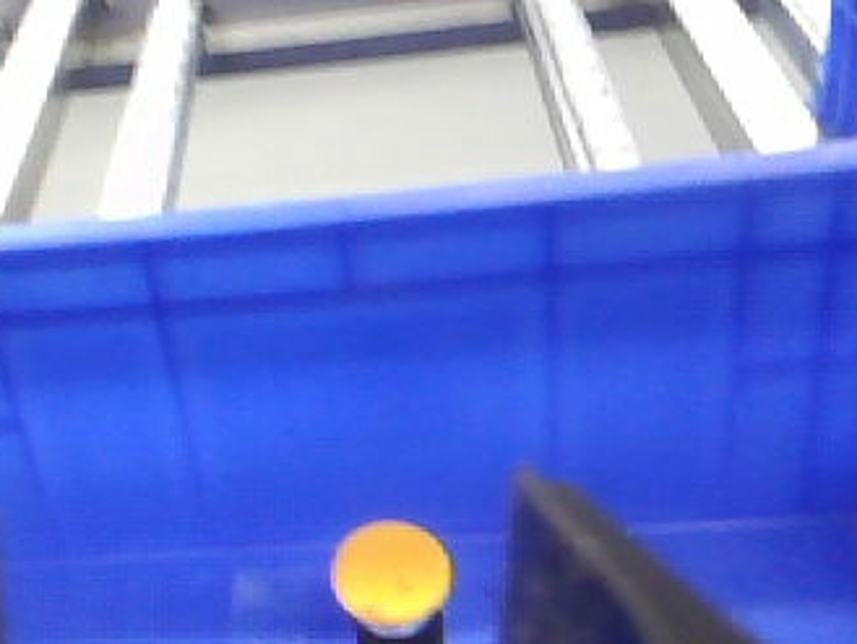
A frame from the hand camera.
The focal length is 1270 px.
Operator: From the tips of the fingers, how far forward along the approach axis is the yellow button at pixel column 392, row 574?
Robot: 244 millimeters
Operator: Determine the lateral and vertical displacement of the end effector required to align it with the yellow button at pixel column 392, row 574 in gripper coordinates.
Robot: Right by 51 millimeters and down by 171 millimeters
